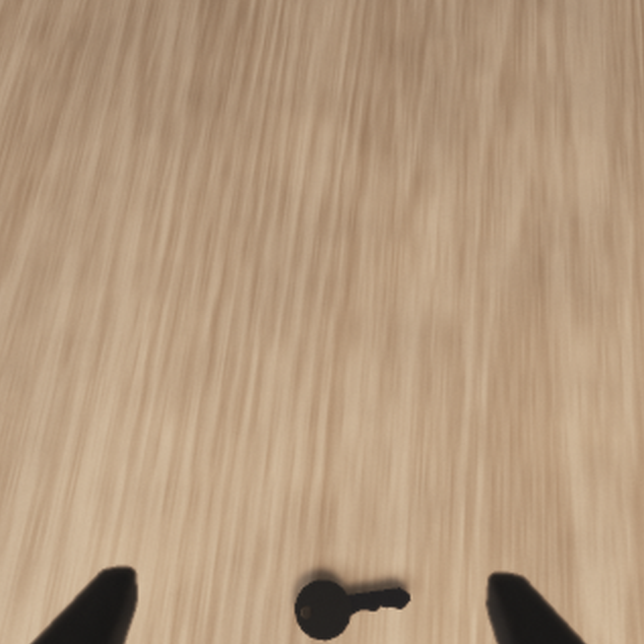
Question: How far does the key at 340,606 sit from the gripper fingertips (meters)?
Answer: 0.196 meters.

